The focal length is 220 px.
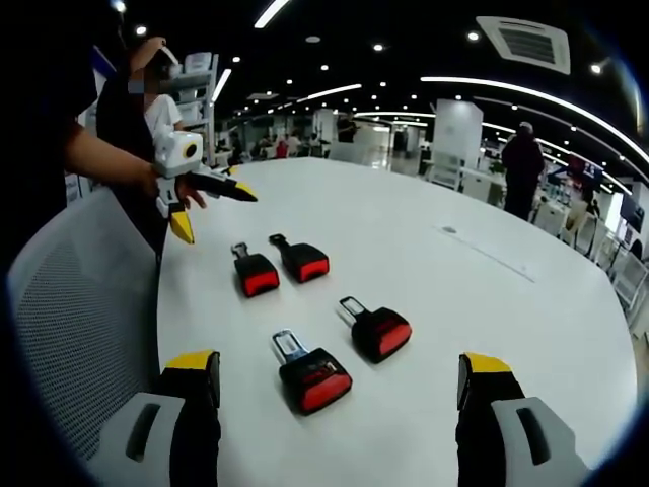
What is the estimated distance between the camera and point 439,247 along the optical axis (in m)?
0.407

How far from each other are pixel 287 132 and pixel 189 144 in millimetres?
6508

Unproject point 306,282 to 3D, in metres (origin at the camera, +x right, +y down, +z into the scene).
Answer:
(-0.034, 0.044, 0.301)

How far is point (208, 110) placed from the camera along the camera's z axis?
1960 mm

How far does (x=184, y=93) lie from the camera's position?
1.766 m

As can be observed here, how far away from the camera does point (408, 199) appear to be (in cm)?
70.5

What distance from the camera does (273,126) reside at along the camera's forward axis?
5630 mm

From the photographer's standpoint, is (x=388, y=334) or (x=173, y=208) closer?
(x=388, y=334)

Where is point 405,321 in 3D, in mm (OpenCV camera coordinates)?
(77, 73, 207)

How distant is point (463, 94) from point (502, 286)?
5.313m

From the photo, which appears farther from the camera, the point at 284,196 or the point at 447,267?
the point at 284,196

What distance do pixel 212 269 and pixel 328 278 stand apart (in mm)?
190

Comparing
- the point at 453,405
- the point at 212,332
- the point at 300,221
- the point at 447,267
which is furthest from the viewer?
the point at 300,221

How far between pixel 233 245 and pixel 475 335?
1.396 ft

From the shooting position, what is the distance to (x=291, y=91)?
4887mm

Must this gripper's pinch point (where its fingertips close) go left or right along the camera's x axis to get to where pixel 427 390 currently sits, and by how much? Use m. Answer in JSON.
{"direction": "right", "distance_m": 0.088}

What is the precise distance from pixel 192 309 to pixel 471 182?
3.461 metres

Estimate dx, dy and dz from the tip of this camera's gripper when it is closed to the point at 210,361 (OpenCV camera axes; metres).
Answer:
(-0.065, -0.006, -0.040)

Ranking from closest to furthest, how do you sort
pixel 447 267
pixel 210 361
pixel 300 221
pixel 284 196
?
pixel 210 361, pixel 447 267, pixel 300 221, pixel 284 196

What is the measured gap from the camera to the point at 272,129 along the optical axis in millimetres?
5615

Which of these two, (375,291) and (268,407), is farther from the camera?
(375,291)

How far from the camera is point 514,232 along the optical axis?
52.5 cm

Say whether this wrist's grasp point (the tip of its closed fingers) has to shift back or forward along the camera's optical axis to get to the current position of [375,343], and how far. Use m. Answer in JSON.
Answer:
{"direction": "forward", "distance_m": 0.062}

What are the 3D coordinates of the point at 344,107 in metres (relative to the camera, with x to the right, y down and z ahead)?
(0.402, -4.359, 5.455)

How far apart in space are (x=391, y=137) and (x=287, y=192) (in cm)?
570.7

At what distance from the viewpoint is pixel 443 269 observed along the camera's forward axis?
337 millimetres

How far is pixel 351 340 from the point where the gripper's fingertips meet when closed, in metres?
0.100
